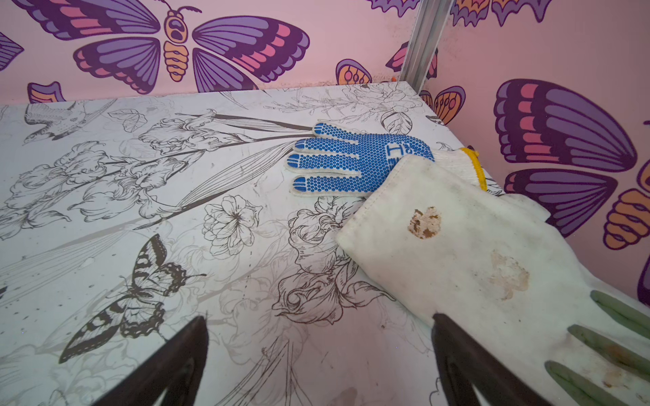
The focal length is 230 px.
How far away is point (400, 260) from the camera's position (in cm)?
19.0

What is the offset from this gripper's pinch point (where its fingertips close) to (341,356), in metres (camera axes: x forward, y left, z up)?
(0.059, -0.014, -0.049)

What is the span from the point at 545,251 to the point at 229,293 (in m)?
0.26

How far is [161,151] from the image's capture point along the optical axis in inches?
10.70

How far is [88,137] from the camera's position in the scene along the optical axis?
0.28 m

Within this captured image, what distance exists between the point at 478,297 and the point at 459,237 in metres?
0.05

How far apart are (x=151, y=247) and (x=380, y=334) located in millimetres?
198

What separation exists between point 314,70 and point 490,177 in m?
0.31

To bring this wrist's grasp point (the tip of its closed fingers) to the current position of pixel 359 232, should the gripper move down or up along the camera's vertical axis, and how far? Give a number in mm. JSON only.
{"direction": "up", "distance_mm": 24}

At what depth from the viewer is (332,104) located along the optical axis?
0.35m

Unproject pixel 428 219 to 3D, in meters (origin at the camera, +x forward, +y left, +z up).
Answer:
(0.210, -0.100, -0.018)

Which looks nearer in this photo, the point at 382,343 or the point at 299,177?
the point at 382,343

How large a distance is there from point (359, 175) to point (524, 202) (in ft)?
0.55

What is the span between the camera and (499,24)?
281mm

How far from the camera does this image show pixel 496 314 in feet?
0.55

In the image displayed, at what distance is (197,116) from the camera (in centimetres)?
31.9

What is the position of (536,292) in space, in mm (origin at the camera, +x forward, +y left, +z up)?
(175, -167, -67)

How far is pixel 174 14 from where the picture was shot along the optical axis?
12.59 inches

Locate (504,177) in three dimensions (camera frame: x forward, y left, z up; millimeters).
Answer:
(298, -242, 26)

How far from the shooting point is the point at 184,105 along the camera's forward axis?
33.6cm

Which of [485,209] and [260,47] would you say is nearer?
[485,209]

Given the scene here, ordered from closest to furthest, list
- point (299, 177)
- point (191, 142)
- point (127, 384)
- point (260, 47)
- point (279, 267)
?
point (127, 384)
point (279, 267)
point (299, 177)
point (191, 142)
point (260, 47)

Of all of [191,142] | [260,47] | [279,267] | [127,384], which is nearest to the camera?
[127,384]

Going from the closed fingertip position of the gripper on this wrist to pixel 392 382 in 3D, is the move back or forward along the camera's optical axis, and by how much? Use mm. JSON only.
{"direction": "forward", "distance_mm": 52}

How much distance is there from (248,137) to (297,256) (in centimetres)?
17.0

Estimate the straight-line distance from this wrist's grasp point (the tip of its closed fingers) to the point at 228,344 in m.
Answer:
0.10

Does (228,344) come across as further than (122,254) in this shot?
No
